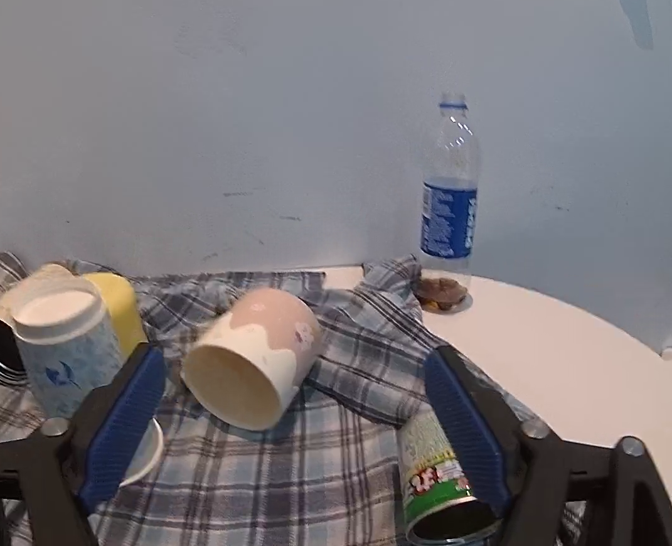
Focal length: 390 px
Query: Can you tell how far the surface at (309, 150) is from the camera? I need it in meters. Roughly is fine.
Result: 0.47 m
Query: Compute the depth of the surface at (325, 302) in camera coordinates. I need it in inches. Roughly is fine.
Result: 16 in
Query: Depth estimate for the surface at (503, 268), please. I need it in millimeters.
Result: 596 mm
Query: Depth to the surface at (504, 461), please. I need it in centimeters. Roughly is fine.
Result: 7 cm
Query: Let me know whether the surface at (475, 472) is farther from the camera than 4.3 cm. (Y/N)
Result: Y
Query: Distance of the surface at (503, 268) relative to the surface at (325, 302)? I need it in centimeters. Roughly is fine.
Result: 35 cm
